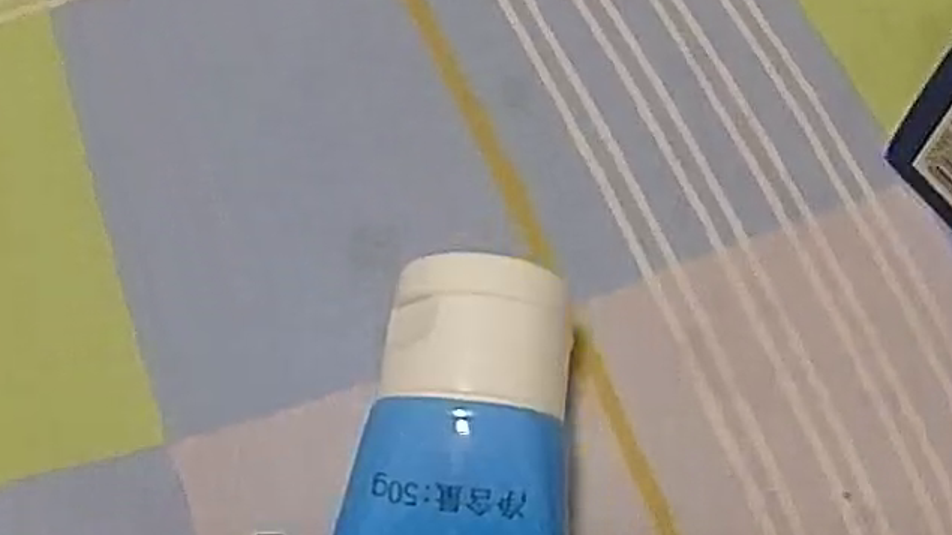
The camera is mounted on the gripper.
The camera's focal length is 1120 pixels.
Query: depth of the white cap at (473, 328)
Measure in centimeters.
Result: 15.6 cm
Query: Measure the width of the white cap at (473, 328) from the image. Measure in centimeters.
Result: 2.6 cm
